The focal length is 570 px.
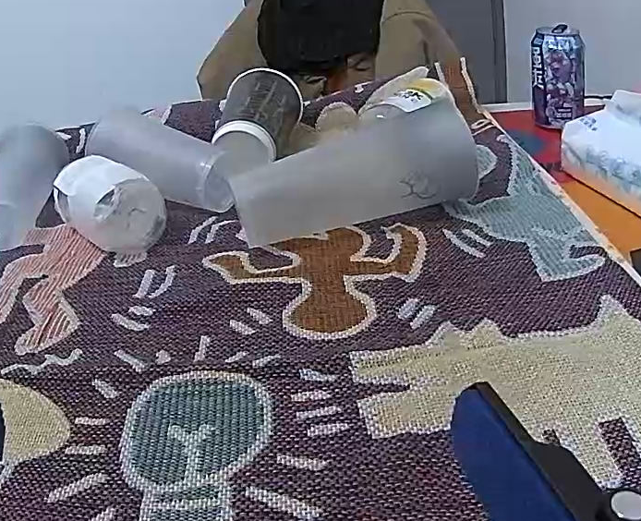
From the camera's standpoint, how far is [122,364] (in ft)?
1.077

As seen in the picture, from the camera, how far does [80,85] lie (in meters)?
1.824

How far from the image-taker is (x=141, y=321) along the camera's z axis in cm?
37.0

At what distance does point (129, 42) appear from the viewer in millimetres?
1771

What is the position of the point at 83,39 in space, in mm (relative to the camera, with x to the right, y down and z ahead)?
(-807, -772, 1743)

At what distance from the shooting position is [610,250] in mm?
383

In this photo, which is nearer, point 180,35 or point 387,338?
point 387,338

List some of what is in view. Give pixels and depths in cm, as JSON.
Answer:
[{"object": "large frosted cup", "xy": [356, 175], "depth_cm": 43.2}, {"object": "dark garment", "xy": [323, 28], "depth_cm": 108.9}, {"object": "drink can", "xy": [556, 76], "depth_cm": 58.1}]

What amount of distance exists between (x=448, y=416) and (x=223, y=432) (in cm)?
11.5

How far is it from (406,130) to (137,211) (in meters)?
0.224

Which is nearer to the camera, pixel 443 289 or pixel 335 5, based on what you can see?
pixel 443 289

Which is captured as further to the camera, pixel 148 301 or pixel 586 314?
pixel 148 301

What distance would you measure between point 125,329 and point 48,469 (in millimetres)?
124

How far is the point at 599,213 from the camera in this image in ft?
1.464

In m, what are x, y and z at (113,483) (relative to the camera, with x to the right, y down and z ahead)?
(-0.099, 0.113, 0.254)

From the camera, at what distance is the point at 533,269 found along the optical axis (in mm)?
380

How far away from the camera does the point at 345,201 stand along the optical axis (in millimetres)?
437

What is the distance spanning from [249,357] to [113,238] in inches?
7.14
